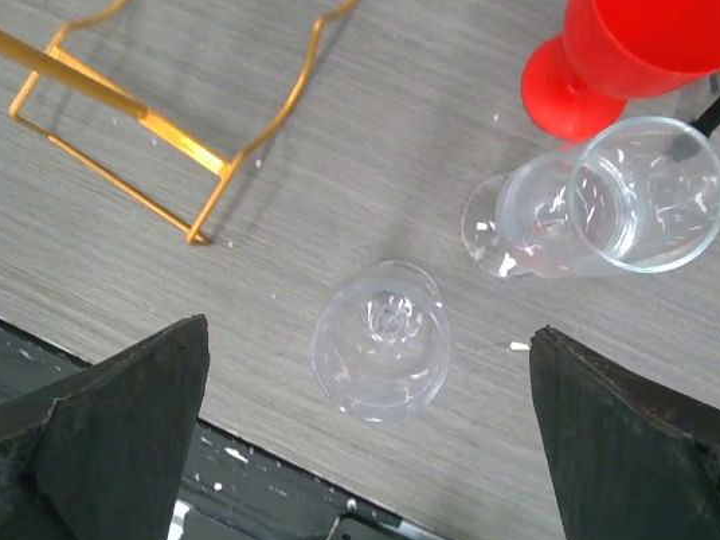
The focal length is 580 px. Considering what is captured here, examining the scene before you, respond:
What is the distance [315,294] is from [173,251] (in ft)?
0.36

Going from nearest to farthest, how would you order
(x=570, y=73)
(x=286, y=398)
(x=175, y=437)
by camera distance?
(x=175, y=437)
(x=570, y=73)
(x=286, y=398)

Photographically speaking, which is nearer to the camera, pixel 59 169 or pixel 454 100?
pixel 454 100

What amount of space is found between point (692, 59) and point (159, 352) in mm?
258

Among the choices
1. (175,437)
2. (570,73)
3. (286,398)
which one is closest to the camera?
(175,437)

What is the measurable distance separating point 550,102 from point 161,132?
10.42 inches

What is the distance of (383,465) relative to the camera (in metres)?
0.43

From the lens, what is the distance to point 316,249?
16.74 inches

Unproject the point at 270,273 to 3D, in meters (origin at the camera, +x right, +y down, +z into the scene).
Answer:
(-0.065, 0.002, 0.429)

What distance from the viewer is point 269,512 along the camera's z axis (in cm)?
43.4

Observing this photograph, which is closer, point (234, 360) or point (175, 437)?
point (175, 437)

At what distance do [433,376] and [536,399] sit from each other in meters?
0.28

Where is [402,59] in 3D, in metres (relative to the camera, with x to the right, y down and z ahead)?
(0.030, -0.151, 0.414)

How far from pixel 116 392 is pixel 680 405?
0.09m

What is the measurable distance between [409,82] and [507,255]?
14.2 centimetres

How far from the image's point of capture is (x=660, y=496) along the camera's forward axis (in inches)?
3.14

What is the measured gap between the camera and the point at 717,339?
0.40m

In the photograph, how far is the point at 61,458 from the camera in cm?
8.2

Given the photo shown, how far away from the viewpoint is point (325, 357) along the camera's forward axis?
0.43 m

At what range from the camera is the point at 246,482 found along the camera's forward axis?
0.44 metres

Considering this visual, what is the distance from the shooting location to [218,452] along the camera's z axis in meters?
0.44

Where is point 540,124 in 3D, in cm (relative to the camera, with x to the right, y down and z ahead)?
(12.7, -10.2, 40.4)

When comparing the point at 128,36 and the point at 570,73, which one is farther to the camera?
the point at 128,36
